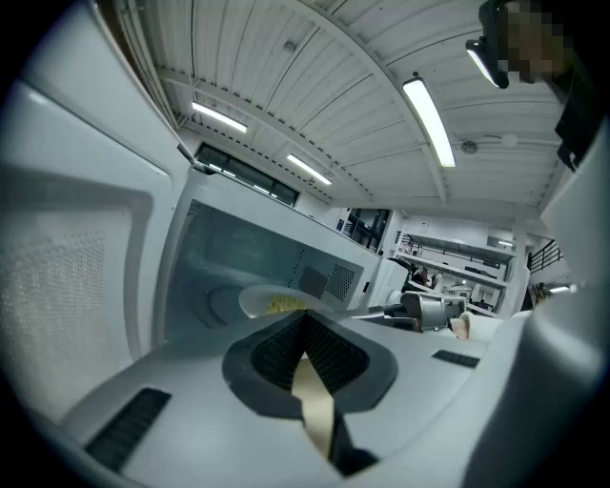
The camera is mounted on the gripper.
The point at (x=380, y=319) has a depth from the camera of 15.6 centimetres.
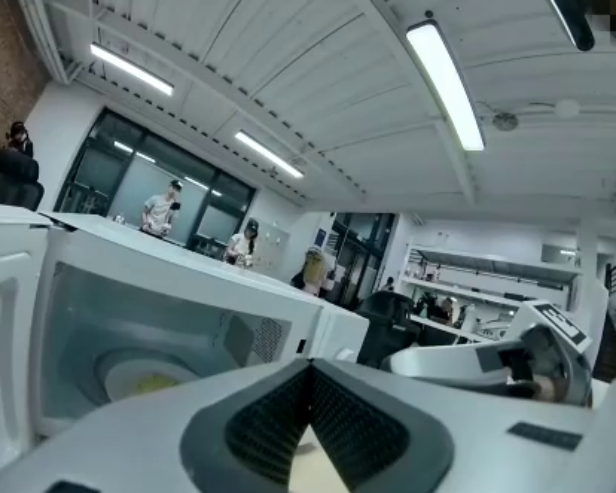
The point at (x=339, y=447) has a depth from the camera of 7.5 centimetres.
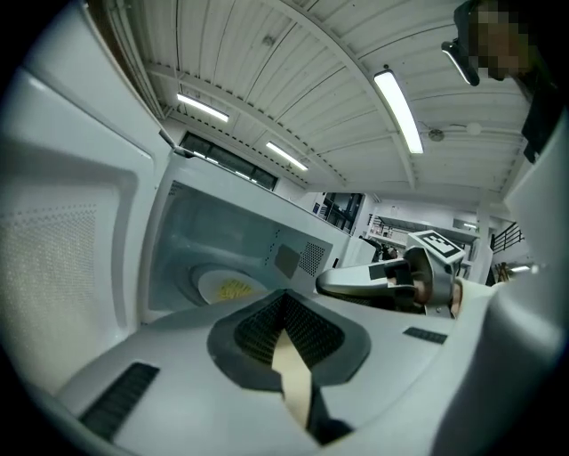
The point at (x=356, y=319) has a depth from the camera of 5.9 centimetres.
